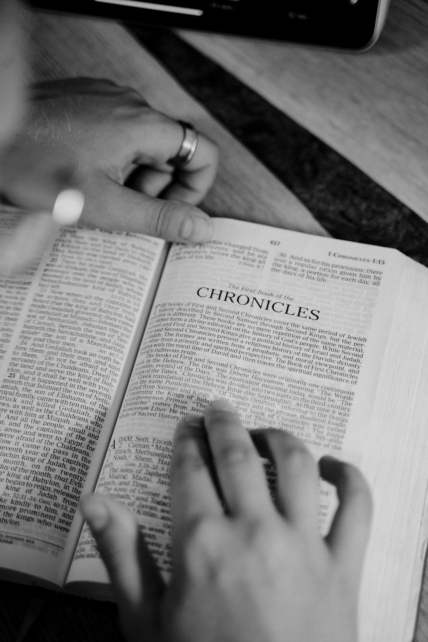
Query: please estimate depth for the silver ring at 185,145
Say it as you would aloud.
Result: Forty centimetres.
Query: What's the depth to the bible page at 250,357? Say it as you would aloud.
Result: Thirty-six centimetres.
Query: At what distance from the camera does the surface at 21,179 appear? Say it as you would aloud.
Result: Forty centimetres.
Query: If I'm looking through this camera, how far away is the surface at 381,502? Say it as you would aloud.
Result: Thirty-four centimetres.
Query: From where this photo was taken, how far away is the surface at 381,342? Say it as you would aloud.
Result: Thirty-six centimetres.
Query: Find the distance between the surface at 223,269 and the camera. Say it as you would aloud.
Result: Thirty-eight centimetres.
